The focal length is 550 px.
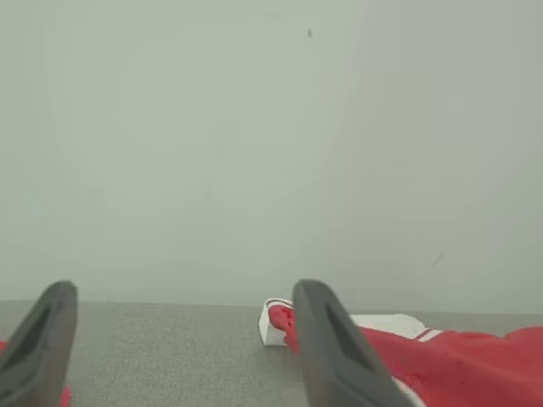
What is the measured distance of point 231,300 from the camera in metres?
0.668

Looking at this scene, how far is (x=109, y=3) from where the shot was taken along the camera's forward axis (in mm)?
577

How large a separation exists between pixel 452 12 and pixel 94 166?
41.5 centimetres

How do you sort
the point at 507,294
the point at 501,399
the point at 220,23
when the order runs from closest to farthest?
the point at 501,399 → the point at 220,23 → the point at 507,294

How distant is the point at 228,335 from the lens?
0.436 metres

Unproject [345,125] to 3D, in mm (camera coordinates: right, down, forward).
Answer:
(79, -84, 638)

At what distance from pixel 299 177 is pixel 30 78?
320mm

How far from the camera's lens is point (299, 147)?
636 mm

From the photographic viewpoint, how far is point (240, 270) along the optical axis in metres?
0.660

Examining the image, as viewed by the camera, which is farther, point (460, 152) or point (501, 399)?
point (460, 152)

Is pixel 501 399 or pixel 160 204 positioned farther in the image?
pixel 160 204

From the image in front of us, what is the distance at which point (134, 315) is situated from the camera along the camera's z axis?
0.464 m

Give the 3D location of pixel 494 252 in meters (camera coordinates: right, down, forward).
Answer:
(0.265, 0.062, 0.696)

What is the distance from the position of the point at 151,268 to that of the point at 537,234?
18.19 inches

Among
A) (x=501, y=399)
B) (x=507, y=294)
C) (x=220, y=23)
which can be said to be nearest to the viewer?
(x=501, y=399)

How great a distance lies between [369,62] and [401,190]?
0.147 m

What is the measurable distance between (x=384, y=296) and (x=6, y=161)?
1.585 feet

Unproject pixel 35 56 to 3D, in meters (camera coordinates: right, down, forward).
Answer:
(-0.254, -0.161, 0.577)

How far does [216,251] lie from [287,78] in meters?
0.210

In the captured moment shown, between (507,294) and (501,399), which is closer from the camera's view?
(501,399)

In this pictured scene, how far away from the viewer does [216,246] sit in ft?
2.129

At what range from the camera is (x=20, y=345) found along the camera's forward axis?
85 mm

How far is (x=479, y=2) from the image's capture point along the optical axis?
0.628 metres
